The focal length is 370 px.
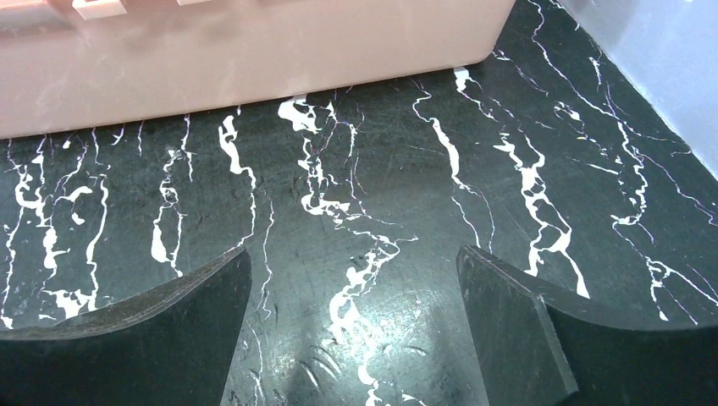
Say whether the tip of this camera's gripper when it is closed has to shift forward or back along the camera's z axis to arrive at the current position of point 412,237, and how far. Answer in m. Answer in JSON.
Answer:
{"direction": "forward", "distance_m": 0.074}

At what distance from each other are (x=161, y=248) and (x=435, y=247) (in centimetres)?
17.0

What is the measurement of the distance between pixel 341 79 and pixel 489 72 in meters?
0.114

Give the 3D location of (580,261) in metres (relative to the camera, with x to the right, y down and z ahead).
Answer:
(0.128, 0.032, 0.211)

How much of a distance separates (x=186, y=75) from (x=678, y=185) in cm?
32.0

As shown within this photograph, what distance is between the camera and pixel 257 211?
237mm

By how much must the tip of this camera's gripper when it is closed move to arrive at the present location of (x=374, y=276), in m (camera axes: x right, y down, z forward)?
(0.011, 0.021, 0.065)

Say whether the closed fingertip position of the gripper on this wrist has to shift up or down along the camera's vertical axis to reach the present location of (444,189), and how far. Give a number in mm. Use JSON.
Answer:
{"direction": "up", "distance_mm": 30}

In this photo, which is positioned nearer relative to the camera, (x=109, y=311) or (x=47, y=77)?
(x=109, y=311)

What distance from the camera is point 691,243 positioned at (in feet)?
0.698

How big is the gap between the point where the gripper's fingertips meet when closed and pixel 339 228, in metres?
0.080

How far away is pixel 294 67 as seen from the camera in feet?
0.792

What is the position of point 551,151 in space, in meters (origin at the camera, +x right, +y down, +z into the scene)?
(0.129, -0.037, 0.245)

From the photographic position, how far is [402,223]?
0.227 meters

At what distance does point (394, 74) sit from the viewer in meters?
0.265

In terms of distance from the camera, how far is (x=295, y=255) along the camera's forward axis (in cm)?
22.2

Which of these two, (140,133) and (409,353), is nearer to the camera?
(409,353)

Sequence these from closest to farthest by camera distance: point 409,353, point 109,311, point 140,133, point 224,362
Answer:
point 109,311 → point 224,362 → point 409,353 → point 140,133

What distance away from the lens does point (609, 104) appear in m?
0.260

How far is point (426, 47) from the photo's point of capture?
0.247m

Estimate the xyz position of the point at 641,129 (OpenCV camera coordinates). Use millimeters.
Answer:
(193, -53, 249)

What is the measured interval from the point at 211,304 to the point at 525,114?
241 mm

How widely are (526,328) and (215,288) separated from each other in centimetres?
8.8

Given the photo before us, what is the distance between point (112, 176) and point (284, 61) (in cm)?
14.6

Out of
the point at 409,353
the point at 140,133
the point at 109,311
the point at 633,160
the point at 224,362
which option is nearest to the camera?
the point at 109,311

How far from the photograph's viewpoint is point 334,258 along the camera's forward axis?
0.722 ft
